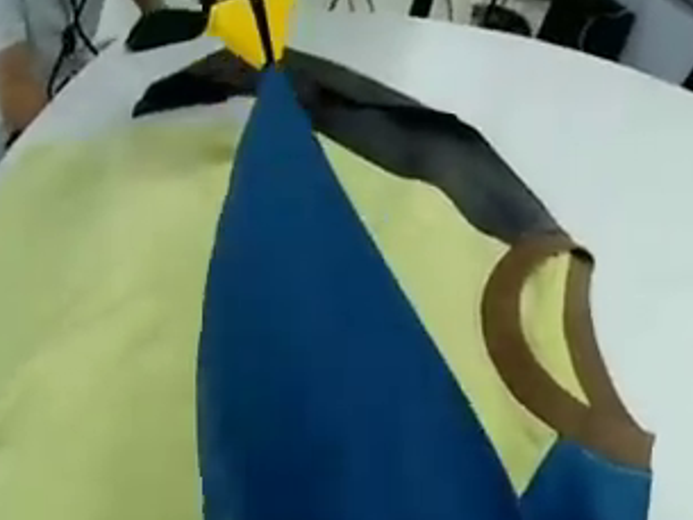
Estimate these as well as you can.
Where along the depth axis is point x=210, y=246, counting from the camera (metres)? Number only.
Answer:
0.257
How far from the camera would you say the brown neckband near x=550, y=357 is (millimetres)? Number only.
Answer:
205
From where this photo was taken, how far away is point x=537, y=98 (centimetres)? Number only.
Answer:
41.7
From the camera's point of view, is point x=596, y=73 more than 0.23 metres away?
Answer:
yep
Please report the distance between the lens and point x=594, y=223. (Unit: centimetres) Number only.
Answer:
29.1
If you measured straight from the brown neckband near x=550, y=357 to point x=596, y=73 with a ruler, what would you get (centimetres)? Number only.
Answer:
45.0
